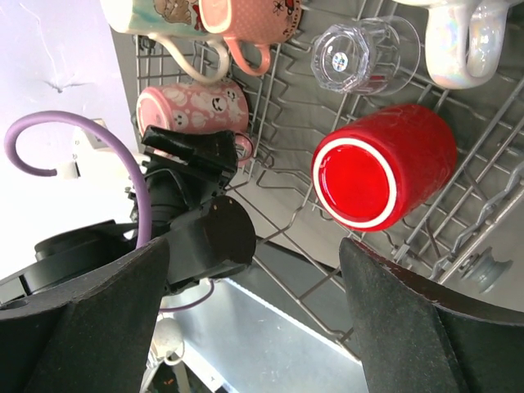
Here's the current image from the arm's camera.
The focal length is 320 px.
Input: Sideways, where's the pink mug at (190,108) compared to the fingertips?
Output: left: 7.8 cm
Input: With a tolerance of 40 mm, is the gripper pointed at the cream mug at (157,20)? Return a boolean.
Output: false
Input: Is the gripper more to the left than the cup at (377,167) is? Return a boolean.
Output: true
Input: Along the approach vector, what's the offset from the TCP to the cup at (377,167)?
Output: 7.6 cm
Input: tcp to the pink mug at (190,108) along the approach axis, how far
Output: 23.9 cm
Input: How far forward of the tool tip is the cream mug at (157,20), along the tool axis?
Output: 24.6 cm
